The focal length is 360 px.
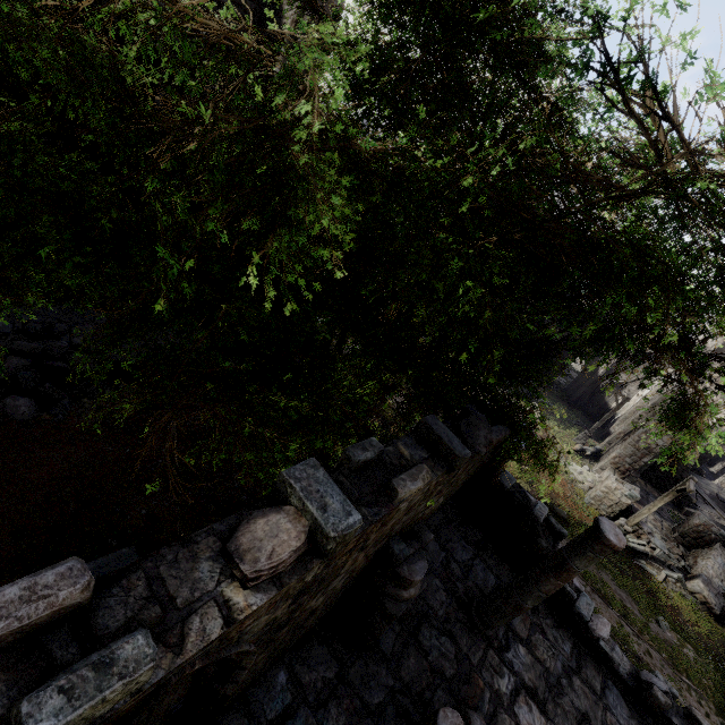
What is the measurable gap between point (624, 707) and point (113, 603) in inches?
477

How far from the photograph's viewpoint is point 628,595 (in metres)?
14.9

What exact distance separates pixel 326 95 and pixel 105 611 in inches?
149

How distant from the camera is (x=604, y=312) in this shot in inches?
138

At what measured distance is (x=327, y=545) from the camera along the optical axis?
3.01m

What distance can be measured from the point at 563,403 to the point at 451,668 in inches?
1266

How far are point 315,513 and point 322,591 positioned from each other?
1899 millimetres

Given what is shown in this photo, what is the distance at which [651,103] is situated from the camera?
2.58 meters

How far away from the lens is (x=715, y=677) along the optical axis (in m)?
13.4

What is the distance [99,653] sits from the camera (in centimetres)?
188

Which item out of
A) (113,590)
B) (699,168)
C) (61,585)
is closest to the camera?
(61,585)

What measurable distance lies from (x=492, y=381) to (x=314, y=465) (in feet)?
8.21

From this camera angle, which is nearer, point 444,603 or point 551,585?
point 551,585

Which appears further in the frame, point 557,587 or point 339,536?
point 557,587

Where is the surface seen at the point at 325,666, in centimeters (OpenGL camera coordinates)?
(-66, -545, -650)

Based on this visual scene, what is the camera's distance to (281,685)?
5.98 meters

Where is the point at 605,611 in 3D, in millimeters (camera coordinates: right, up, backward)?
(9096, -9308, -13570)

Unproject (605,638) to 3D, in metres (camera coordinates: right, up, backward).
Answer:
(6.38, -7.24, -9.52)

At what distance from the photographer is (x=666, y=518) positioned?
22.7 metres

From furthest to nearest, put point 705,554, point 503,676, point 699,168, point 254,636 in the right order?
point 705,554 > point 503,676 > point 254,636 > point 699,168

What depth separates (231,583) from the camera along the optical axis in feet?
8.62

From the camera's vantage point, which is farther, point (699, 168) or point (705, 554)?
point (705, 554)

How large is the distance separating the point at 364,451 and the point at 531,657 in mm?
8385
